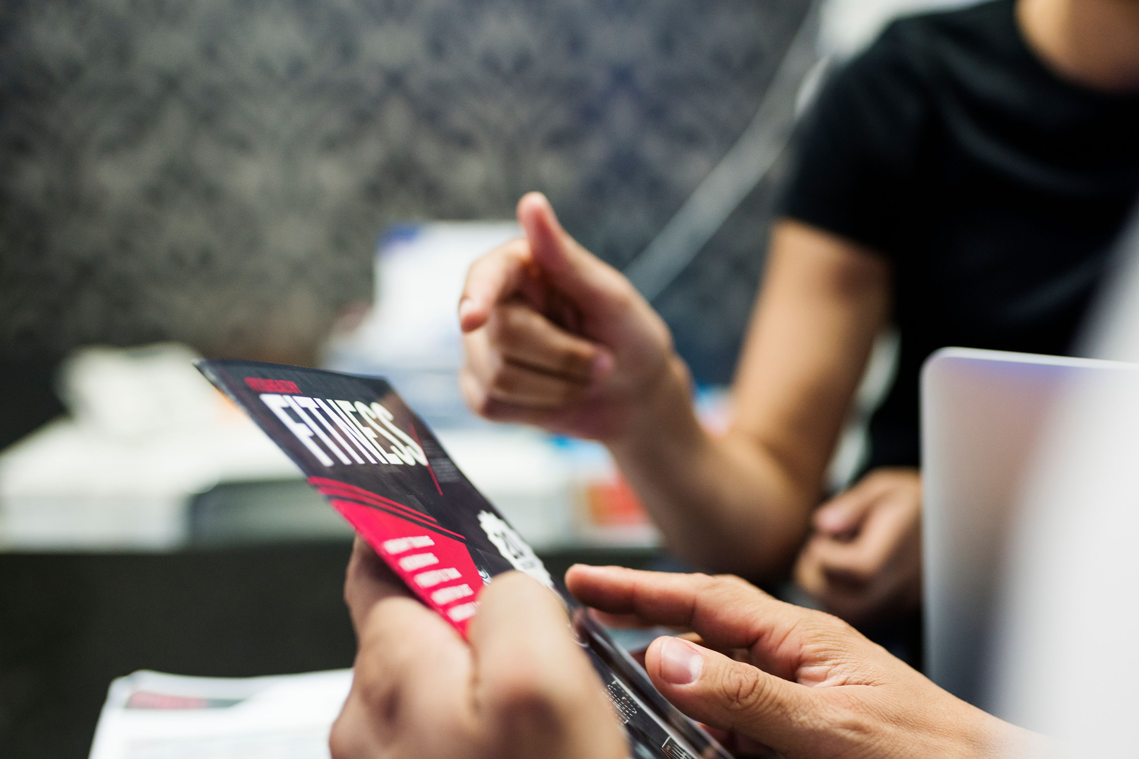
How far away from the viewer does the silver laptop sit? About 60.5 cm
